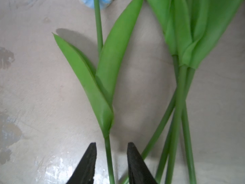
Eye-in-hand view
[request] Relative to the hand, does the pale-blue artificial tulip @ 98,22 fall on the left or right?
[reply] To grasp the pale-blue artificial tulip @ 98,22, the jaws have to slide left.
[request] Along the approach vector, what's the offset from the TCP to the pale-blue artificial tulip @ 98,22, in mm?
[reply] The axial distance from the jaws to the pale-blue artificial tulip @ 98,22 is 59 millimeters.
